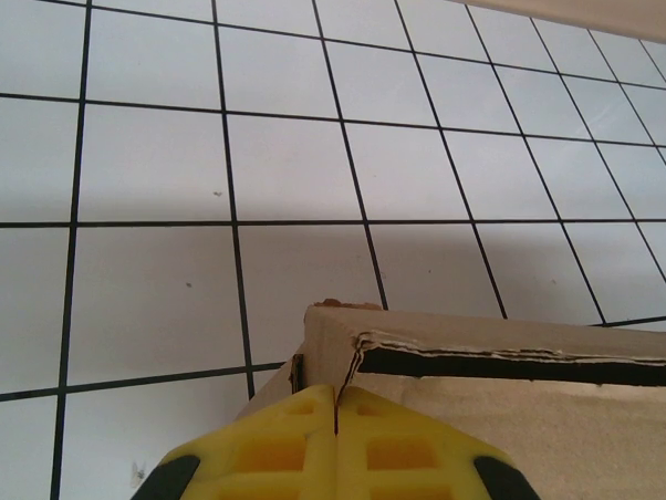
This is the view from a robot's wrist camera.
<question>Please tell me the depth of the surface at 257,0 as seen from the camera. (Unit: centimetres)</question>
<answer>Approximately 41 centimetres</answer>
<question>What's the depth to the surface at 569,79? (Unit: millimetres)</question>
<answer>Approximately 523 millimetres</answer>
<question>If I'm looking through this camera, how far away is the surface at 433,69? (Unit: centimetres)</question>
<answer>Approximately 45 centimetres</answer>
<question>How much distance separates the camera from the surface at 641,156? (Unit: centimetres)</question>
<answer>Approximately 50 centimetres</answer>
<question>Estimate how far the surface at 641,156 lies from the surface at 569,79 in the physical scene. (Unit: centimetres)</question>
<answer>Approximately 12 centimetres</answer>
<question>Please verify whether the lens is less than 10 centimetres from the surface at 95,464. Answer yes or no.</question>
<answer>No</answer>
